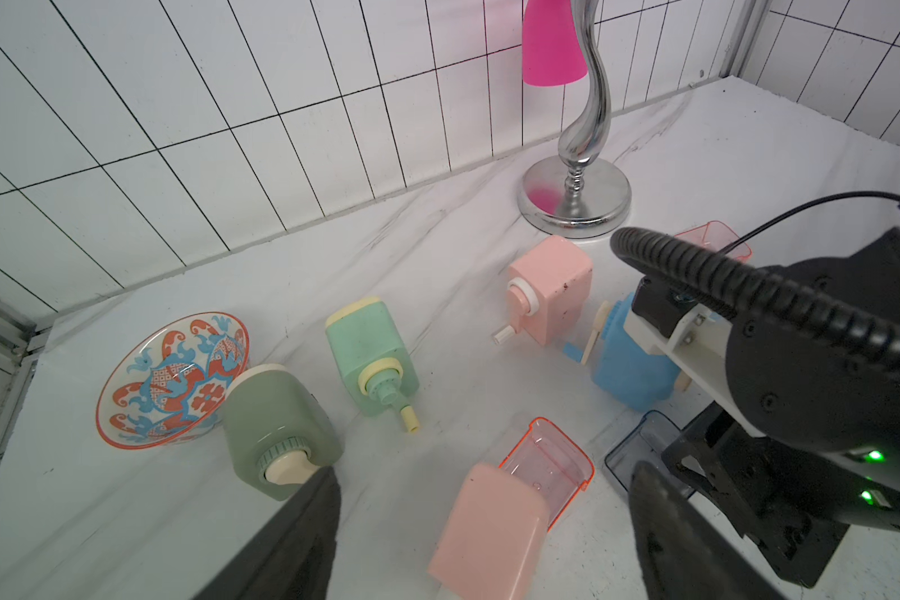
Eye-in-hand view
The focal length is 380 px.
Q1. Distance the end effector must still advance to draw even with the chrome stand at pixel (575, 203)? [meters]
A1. 0.39

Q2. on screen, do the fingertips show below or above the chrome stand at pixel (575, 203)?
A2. Below

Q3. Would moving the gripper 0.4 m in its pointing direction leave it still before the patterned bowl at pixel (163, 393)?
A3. No

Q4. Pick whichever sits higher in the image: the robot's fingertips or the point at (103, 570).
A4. The robot's fingertips

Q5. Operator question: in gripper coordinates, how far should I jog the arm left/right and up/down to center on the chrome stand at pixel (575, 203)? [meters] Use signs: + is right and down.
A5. (0.13, 0.06)

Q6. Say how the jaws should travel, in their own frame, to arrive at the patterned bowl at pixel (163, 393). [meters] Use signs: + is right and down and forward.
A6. (-0.28, 0.17, 0.20)

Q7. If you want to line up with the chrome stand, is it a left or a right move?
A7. right

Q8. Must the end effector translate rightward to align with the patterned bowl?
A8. No

